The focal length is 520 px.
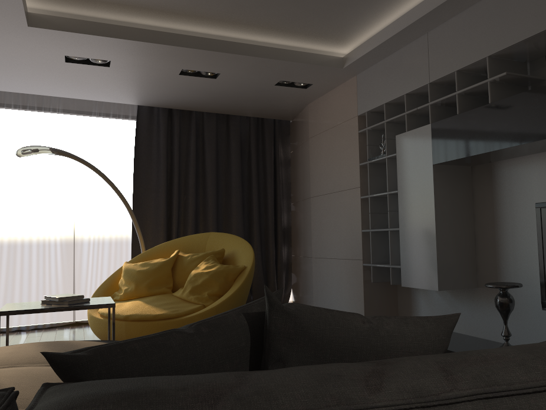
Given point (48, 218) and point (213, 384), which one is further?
point (48, 218)

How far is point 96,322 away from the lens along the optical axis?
4.36m

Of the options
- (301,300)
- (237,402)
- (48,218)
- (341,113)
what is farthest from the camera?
(301,300)

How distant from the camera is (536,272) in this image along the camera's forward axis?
3.40 metres

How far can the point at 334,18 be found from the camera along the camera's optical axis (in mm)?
4159

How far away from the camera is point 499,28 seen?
127 inches

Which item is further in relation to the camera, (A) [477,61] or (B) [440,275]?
(B) [440,275]

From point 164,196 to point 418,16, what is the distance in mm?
3700

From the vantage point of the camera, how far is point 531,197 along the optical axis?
344cm

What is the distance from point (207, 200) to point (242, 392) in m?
5.82

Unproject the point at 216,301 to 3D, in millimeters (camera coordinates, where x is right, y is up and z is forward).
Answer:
(-435, -753, 4116)

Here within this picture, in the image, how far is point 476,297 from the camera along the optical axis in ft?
13.0

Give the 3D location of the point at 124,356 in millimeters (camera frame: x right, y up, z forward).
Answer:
(-269, -275, 979)

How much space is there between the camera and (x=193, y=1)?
3897mm

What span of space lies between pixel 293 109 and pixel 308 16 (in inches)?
88.4

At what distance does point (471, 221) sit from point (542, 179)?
0.73 metres

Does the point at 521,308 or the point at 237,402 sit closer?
the point at 237,402

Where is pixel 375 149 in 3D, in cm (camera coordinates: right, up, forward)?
(97, 52, 483)

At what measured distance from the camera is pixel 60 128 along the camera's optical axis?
245 inches

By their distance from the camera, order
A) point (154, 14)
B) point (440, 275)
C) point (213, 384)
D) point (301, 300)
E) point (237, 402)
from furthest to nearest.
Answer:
point (301, 300), point (154, 14), point (440, 275), point (213, 384), point (237, 402)

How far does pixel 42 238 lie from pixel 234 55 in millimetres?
3204

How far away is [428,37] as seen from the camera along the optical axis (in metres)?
3.93

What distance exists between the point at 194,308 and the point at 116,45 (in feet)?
7.18
